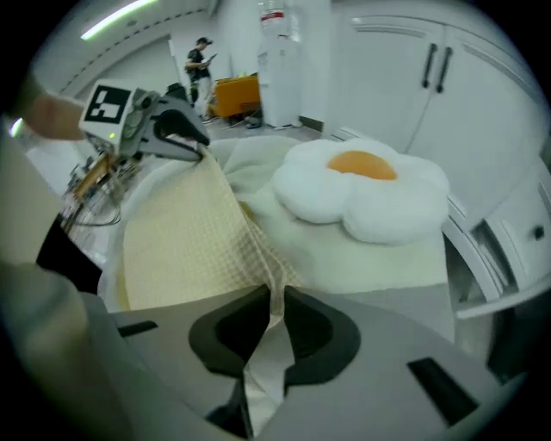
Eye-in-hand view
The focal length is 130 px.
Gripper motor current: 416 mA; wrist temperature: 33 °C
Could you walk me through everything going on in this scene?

A gripper with a black-and-white square marker holds up a checked, pale yellow cloth over a light-coloured surface, while the jaws nearest the camera also hold part of the fabric. A plush cushion shaped like a fried egg lies to the right, in front of white cabinets with dark handles. In the background, a person in dark top and cap stands near an orange object.

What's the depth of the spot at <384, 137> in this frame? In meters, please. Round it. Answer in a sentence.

From the viewpoint of this photo, the spot at <384, 137> is 0.29 m away.

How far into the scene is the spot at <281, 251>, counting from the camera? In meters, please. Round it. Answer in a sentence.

The spot at <281, 251> appears at a camera distance of 0.20 m.

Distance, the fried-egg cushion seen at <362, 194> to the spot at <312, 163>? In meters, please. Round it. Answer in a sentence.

In the real scene, the fried-egg cushion seen at <362, 194> and the spot at <312, 163> are separated by 0.13 m, point to point.

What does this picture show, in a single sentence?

It shows grippers handling a pale yellow checked cloth beside a fried-egg-shaped cushion in a white room.

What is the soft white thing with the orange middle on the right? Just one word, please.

Cushion

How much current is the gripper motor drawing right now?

416 mA

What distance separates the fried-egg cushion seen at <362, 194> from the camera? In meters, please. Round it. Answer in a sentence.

The depth at the fried-egg cushion seen at <362, 194> is 0.15 m.

